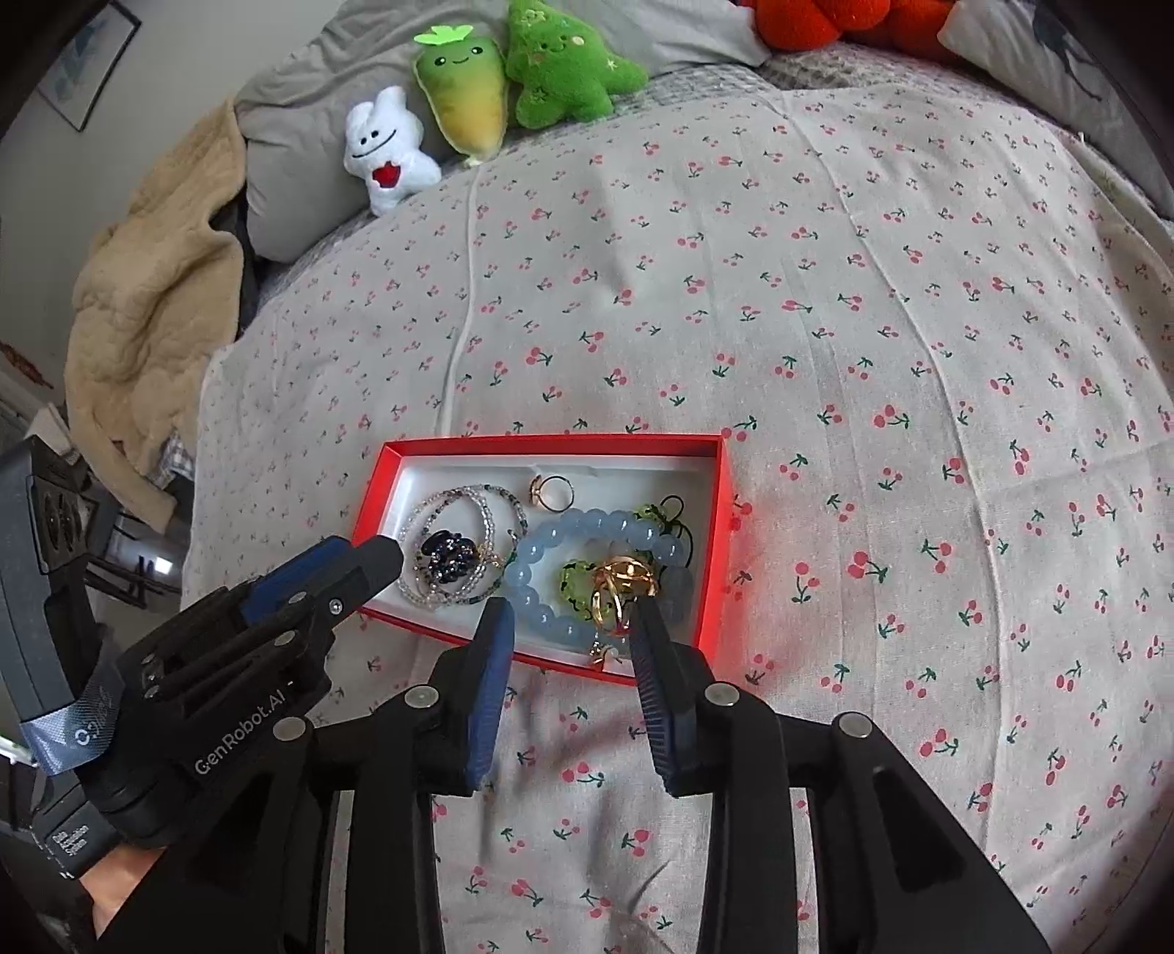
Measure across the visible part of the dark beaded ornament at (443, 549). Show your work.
Actual size ≈ 2.4 cm
Edge pixels: (435, 532), (458, 579)
Apparent size = sqrt((458 - 435)^2 + (579 - 532)^2) = 52 px
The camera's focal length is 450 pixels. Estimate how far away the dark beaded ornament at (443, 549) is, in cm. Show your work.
Distance from the camera = focal length * actual size / apparent size = 450 * 2.4 / 52 = 20.8 cm
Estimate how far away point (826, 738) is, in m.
0.06
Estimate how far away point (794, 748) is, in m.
0.06
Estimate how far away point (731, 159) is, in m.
0.26
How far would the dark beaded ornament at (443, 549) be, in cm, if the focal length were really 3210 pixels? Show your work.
Distance from the camera = focal length * actual size / apparent size = 3210 * 2.4 / 52 = 148.2 cm
